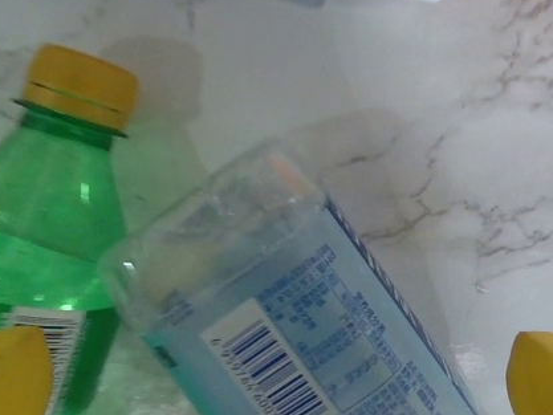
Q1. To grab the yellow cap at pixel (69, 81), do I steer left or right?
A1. left

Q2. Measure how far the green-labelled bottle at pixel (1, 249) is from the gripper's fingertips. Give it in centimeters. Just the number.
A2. 7.6

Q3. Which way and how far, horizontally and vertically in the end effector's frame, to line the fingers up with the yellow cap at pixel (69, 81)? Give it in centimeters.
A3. left 5.7, up 3.1

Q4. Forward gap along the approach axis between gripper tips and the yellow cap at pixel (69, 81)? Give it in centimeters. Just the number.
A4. 6.5

